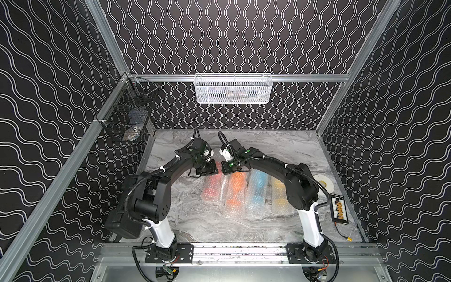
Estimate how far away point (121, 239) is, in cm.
80.9
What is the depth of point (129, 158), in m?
0.994
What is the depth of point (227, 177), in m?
0.931
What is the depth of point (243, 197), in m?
0.852
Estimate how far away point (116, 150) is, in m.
0.874
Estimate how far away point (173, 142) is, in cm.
116.4
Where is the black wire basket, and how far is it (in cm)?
(124, 117), 95.0 cm
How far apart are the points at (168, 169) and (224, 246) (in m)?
0.475
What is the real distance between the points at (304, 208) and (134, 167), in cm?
94.1
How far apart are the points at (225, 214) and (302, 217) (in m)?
0.382
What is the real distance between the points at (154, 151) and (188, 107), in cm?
35.8
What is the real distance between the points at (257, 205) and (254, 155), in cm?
27.1
